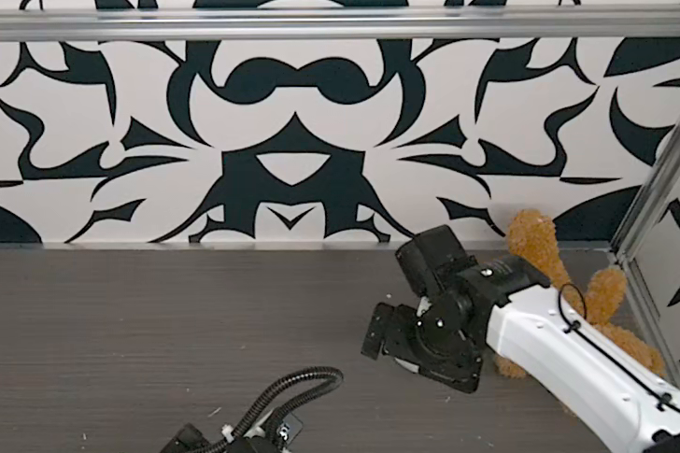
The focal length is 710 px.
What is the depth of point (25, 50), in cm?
100.2
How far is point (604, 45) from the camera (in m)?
1.009
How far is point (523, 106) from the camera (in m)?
1.083
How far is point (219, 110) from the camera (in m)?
1.076
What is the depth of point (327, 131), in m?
1.116
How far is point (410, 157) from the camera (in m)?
1.156
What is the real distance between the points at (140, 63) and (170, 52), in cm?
4.6
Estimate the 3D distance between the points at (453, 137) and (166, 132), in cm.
45.4
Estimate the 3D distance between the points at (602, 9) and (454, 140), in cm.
26.7
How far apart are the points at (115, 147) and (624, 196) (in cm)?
86.7
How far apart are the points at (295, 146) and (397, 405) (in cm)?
43.9
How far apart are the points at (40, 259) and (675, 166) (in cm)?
107.2
